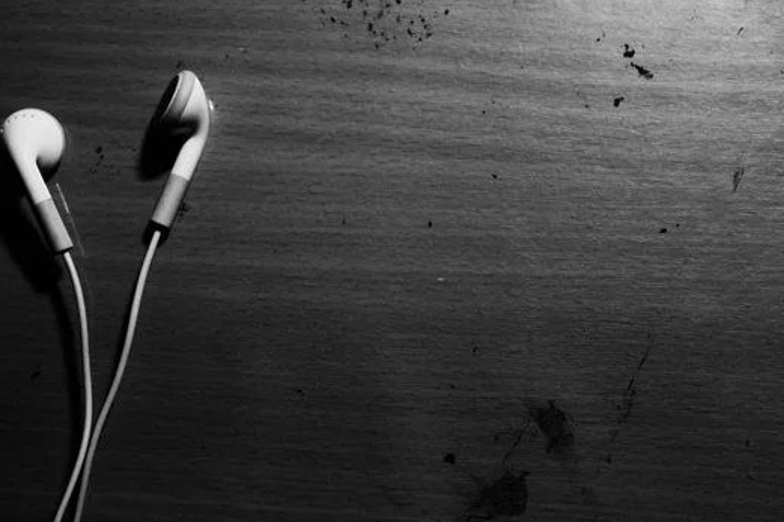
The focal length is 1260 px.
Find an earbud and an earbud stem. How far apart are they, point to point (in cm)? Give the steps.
Earbud: at (178, 124), depth ≈ 31.2 cm
Earbud stem: at (170, 200), depth ≈ 30.9 cm
Gap in the image plane ≈ 1.9 cm
Depth gap = 31.2 − 30.9 = 0.3 cm
Distance = √(gap in the image plane² + depth gap²) = √(1.9² + 0.3²) = 1.9 cm
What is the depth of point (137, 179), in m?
0.317
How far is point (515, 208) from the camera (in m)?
0.312
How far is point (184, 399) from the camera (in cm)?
30.5
